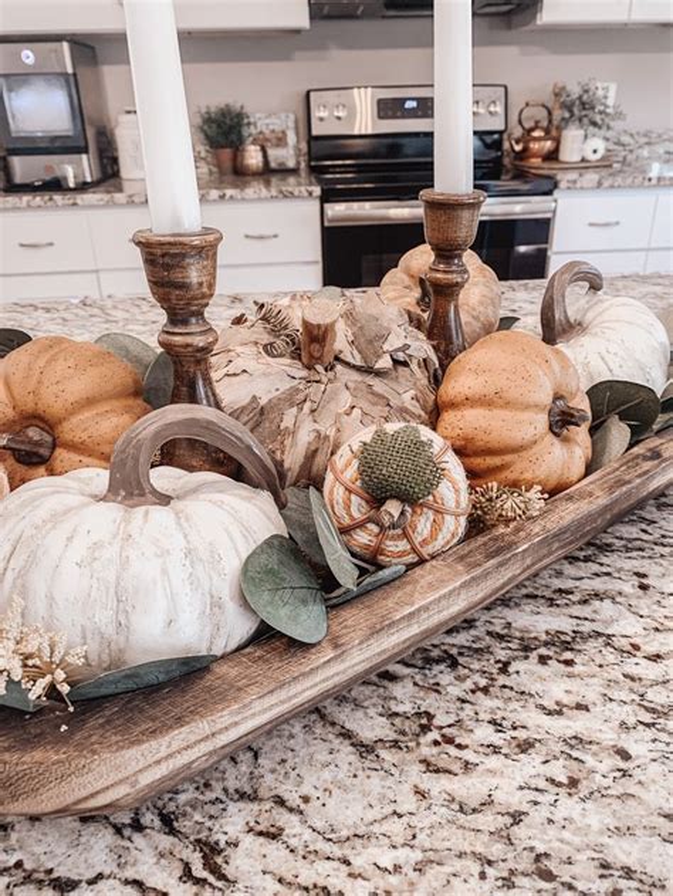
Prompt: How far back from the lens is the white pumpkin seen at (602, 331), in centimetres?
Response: 87.7 cm

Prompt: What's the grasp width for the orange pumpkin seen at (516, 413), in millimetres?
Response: 107 mm

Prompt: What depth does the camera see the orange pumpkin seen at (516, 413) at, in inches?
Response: 28.9 in

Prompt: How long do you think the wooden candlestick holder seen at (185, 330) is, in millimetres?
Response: 162 mm

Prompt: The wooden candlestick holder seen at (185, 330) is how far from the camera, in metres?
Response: 0.698 m

